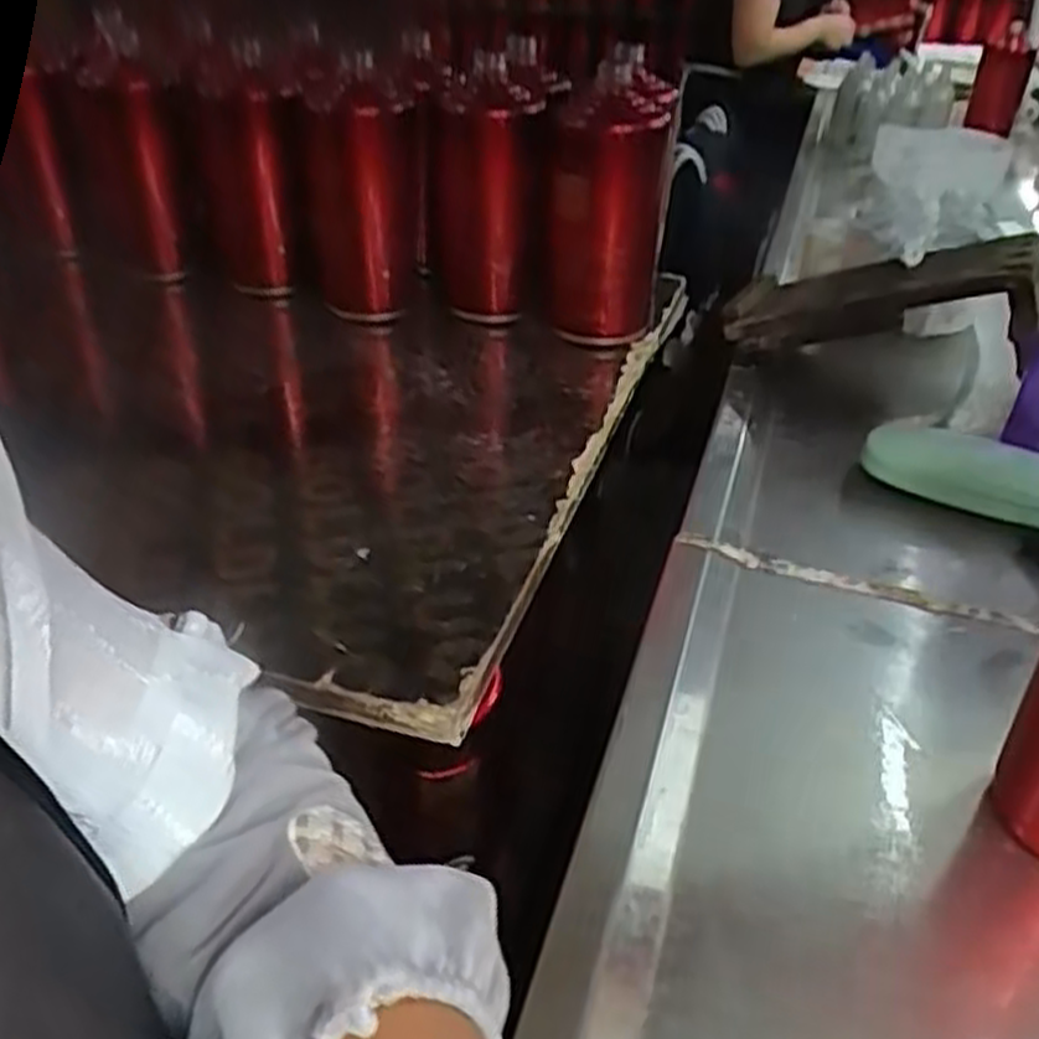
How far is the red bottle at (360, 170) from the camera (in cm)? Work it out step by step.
Edge pixels: (358, 50), (363, 323)
Physical span: about 21.8 cm
Span in pixels = sqrt((363 - 358)^2 + (323 - 50)^2) = 273 px
Focal length: about 950 px
Distance = focal length * physical span / span in pixels = 950 * 21.8 / 273 = 75.9 cm
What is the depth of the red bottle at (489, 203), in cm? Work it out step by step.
Edge pixels: (499, 52), (467, 320)
Physical span: about 22.1 cm
Span in pixels = sqrt((499 - 467)^2 + (320 - 52)^2) = 270 px
Distance = focal length * physical span / span in pixels = 950 * 22.1 / 270 = 77.8 cm
